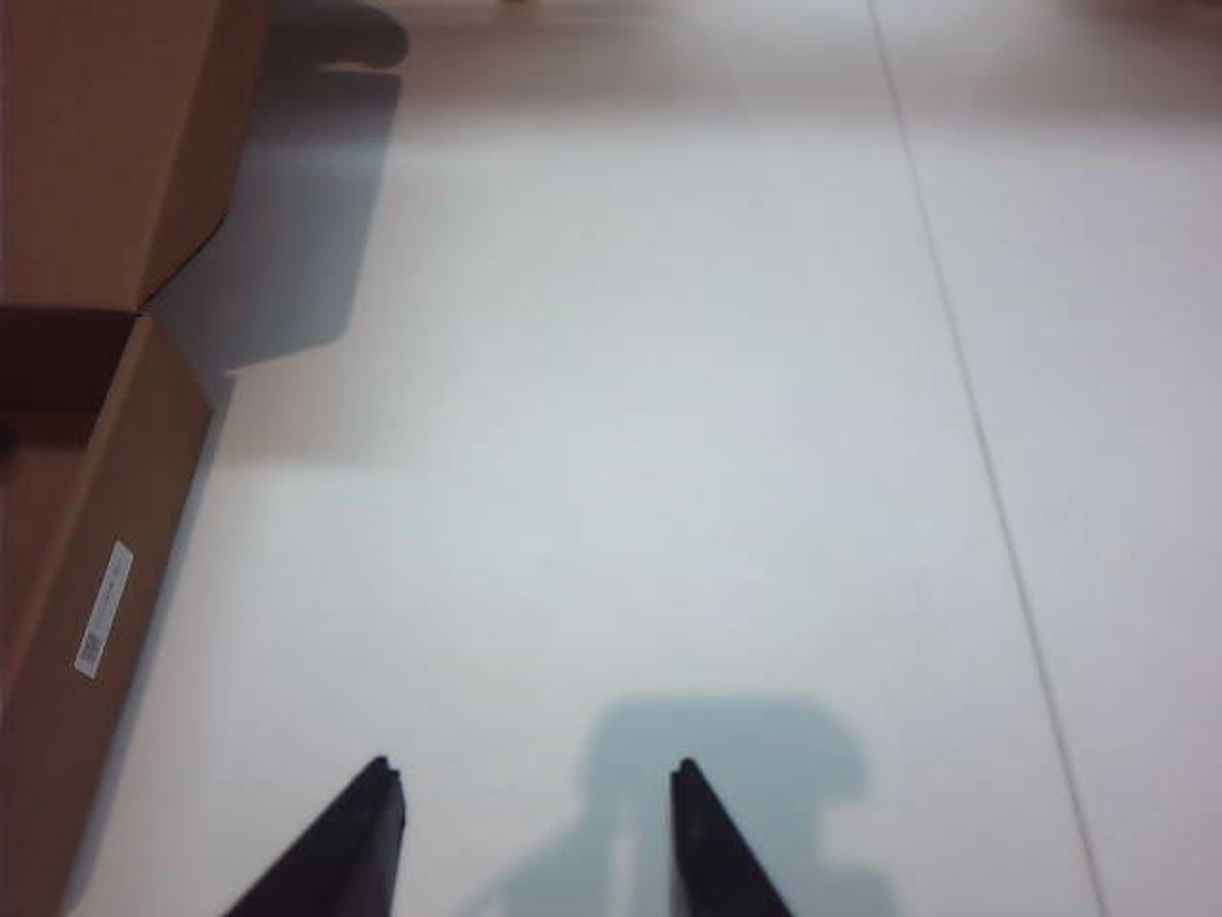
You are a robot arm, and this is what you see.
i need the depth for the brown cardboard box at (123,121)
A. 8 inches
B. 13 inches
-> B
